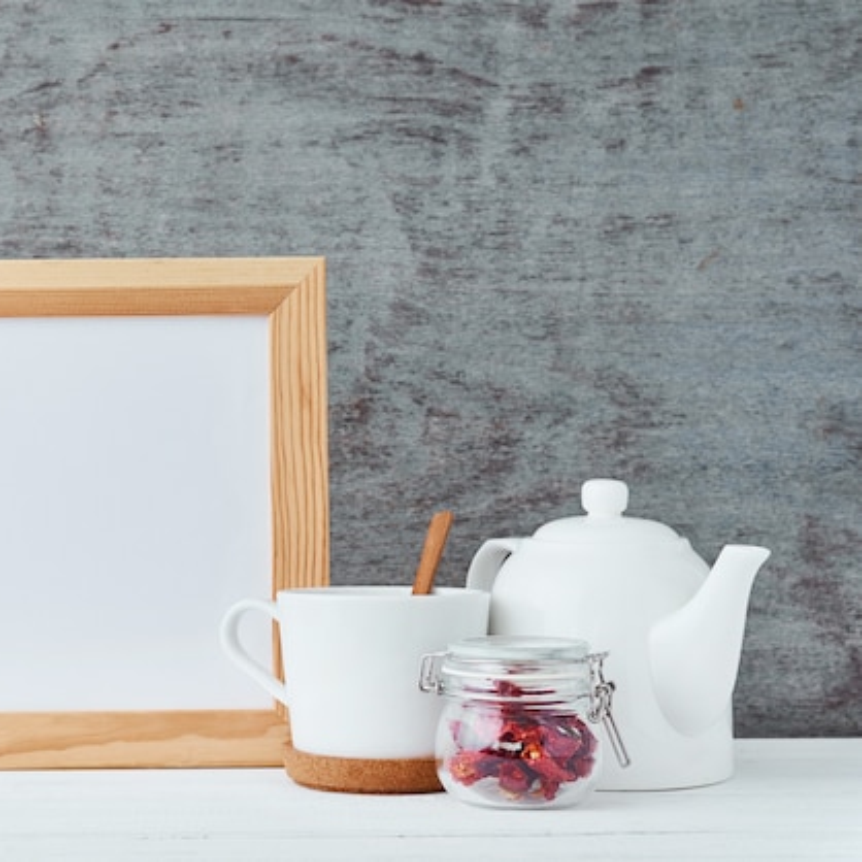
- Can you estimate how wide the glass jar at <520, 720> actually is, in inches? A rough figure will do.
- Approx. 3 in
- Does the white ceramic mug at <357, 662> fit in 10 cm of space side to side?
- Yes
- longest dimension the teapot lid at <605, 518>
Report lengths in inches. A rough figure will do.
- Approx. 3 in
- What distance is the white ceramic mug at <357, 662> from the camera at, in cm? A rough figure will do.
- Approx. 114 cm
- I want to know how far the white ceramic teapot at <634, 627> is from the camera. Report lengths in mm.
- Approx. 1151 mm
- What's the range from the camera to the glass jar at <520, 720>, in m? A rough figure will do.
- Approx. 1.09 m
